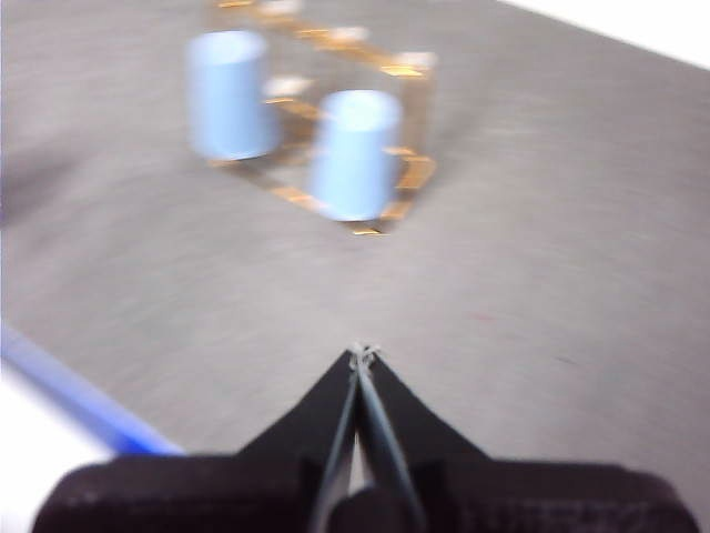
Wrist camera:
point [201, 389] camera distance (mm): 458
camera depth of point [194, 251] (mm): 533
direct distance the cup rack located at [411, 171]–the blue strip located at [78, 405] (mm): 419
